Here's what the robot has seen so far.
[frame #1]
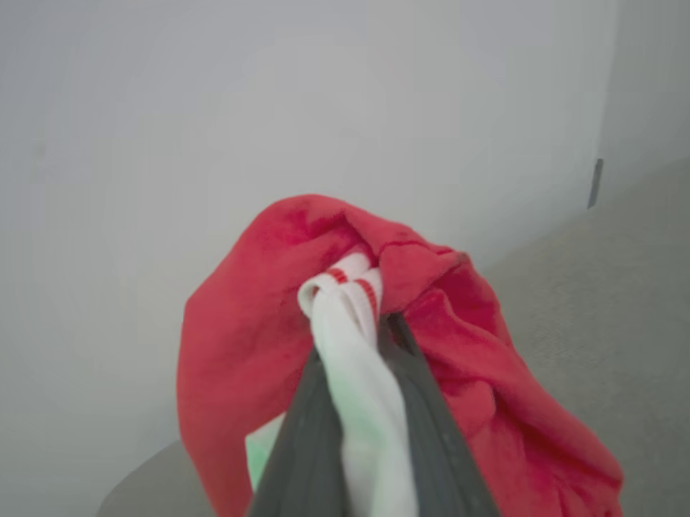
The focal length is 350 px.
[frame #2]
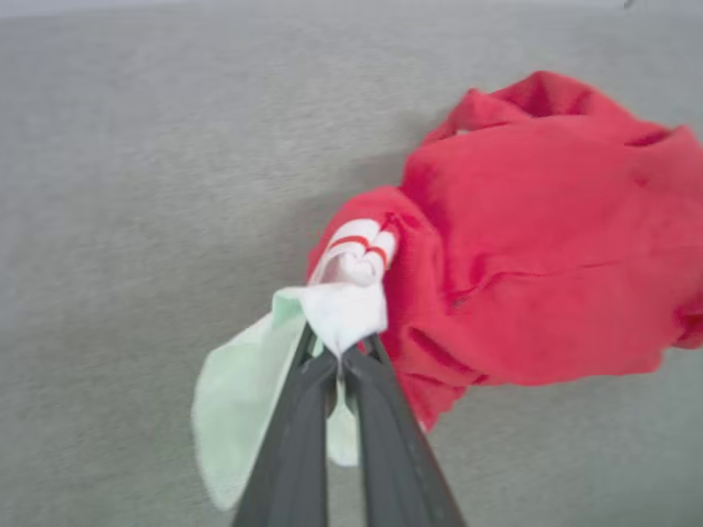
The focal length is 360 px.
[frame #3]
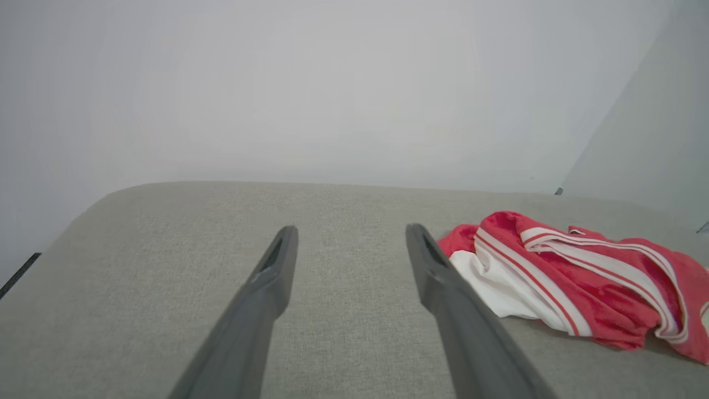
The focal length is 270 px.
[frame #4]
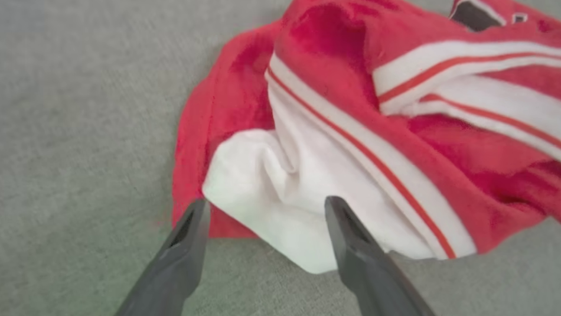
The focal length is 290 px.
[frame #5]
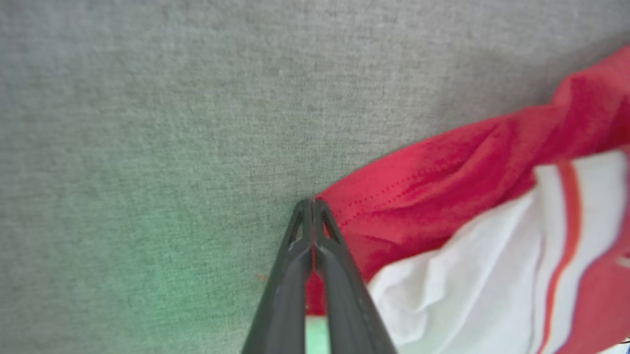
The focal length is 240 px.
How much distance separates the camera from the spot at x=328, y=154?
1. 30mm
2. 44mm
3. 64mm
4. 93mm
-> 4. 93mm
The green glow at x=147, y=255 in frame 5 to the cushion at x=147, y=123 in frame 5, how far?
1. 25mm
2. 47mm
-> 2. 47mm
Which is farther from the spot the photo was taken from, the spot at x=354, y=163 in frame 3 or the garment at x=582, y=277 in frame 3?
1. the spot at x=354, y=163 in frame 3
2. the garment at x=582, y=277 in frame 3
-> 1. the spot at x=354, y=163 in frame 3
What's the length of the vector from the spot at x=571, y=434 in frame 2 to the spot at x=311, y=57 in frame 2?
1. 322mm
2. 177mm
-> 1. 322mm
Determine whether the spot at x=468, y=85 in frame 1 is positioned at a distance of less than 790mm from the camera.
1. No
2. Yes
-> 2. Yes
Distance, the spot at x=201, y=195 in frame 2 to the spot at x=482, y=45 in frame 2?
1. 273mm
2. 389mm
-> 1. 273mm
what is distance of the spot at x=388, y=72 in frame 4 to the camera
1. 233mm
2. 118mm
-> 2. 118mm
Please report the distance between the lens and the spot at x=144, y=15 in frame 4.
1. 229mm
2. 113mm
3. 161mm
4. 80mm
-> 3. 161mm
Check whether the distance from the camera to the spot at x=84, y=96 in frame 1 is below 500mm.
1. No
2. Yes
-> 2. Yes
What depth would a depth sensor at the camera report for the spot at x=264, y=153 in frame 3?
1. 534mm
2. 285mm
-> 1. 534mm
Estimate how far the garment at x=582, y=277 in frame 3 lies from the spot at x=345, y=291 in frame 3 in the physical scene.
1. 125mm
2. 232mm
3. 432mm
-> 2. 232mm
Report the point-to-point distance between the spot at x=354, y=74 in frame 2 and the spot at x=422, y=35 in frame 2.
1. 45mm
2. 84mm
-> 2. 84mm
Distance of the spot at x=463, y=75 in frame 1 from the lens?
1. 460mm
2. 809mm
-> 1. 460mm
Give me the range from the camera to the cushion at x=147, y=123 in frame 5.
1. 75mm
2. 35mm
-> 1. 75mm
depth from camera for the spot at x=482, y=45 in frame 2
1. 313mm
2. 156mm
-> 1. 313mm
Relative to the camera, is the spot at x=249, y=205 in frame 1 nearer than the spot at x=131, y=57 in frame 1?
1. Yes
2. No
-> 2. No
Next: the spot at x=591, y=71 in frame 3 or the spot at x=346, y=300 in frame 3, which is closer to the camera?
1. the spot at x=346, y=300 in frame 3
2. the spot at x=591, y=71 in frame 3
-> 1. the spot at x=346, y=300 in frame 3
